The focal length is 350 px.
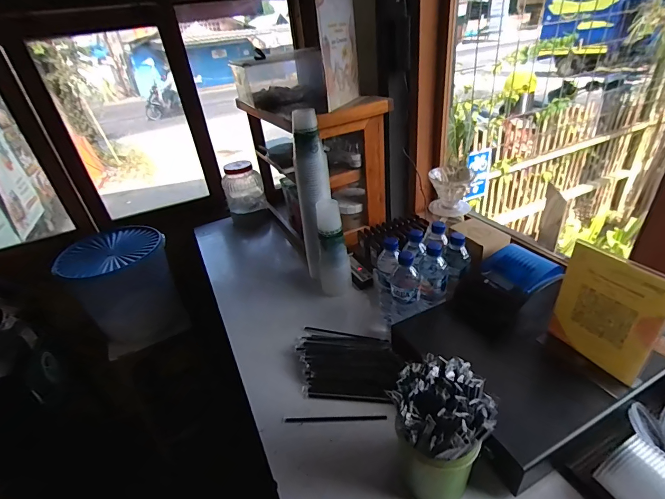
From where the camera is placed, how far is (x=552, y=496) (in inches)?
20.80

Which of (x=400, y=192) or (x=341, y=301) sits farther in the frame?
(x=400, y=192)

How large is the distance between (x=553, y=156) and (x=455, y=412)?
8.239ft

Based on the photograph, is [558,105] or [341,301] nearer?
[341,301]

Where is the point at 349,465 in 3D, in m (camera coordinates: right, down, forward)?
(0.030, 0.371, 0.595)

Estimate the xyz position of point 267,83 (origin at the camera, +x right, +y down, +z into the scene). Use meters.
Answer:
(-0.236, -0.595, 1.246)

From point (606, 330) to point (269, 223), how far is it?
1120 mm

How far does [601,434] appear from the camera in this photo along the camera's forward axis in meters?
0.56

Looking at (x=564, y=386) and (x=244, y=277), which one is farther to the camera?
(x=244, y=277)

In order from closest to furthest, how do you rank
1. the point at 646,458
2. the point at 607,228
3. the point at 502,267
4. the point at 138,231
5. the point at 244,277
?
the point at 646,458 < the point at 502,267 < the point at 244,277 < the point at 138,231 < the point at 607,228

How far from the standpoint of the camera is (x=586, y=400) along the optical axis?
571 millimetres

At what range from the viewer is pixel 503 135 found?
6.906 ft

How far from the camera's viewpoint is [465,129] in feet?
4.00

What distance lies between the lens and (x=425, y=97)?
103.2 centimetres

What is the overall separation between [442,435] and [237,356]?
1.712ft

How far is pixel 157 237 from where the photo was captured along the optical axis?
1254 mm

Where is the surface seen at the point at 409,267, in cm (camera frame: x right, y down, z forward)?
(16.1, 3.8, 72.8)

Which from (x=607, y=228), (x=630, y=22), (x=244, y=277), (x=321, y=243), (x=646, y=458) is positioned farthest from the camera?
(x=607, y=228)

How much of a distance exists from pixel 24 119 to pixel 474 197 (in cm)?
208.0

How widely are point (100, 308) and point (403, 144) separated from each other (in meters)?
1.24

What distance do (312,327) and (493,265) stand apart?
452 mm

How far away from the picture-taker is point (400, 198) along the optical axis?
1.21 metres

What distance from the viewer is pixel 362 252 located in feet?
3.46
